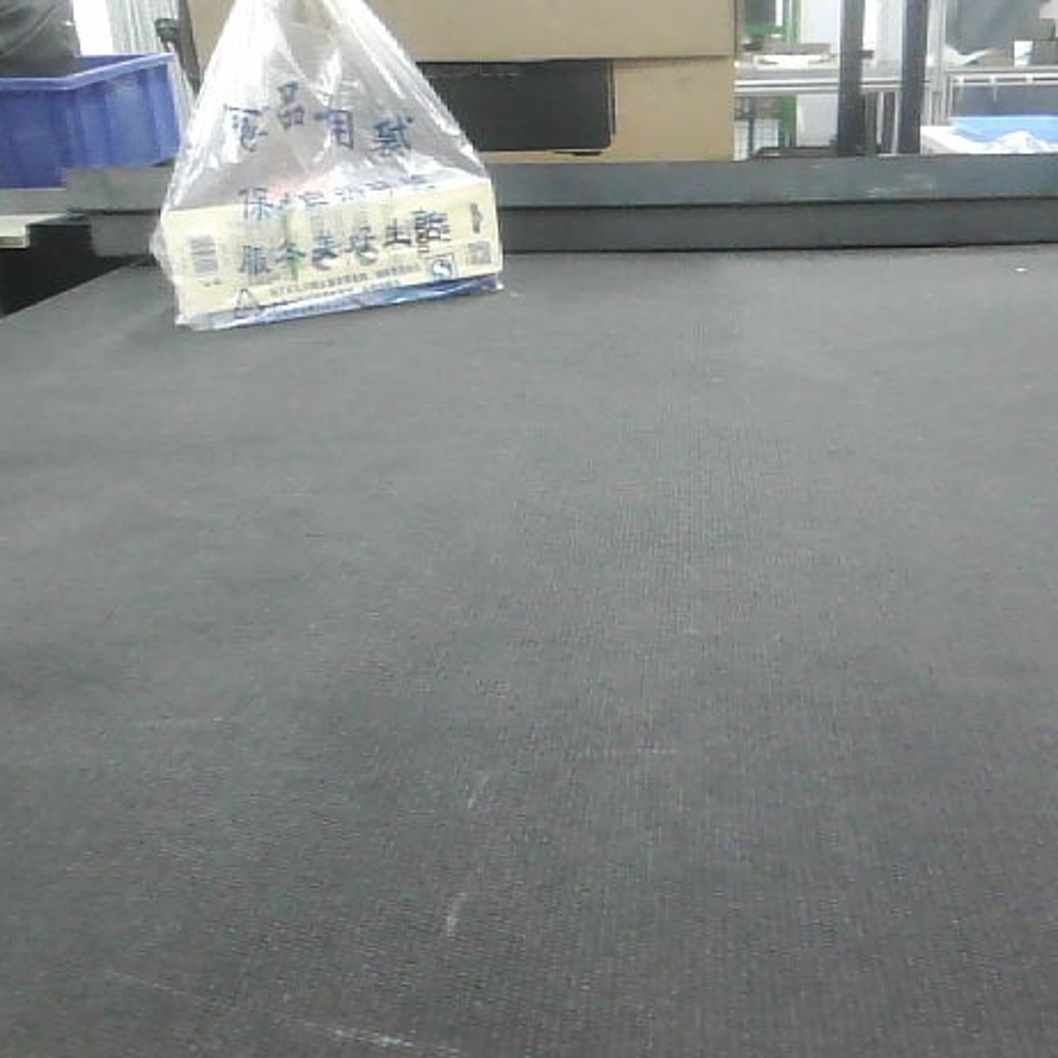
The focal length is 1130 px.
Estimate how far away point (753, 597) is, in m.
0.416
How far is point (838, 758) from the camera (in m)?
0.322
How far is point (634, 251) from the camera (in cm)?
103.9
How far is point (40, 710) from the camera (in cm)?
35.1
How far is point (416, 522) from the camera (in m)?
0.478
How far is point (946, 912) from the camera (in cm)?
26.3
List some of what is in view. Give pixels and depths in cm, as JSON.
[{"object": "clear printed plastic bag", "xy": [308, 191], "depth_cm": 81.7}, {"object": "dark grey raised ledge", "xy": [971, 196], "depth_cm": 100.9}, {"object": "blue plastic bin on left", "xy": [24, 125], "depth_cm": 168.6}, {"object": "black vertical poles", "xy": [850, 58], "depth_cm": 203.4}]
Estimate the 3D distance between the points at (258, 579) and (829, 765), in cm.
24.0
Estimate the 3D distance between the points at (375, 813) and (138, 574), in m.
0.202
